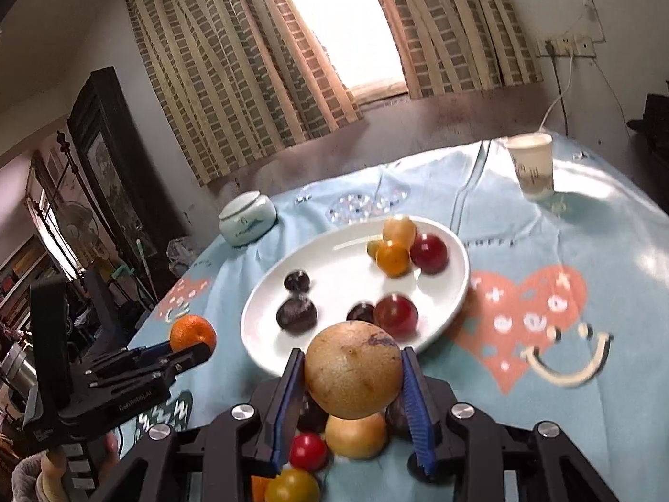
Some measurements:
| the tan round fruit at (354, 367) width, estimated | 37 mm. |
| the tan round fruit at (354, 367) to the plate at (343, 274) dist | 276 mm. |
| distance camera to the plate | 374 mm. |
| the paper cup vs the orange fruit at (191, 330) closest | The orange fruit. |
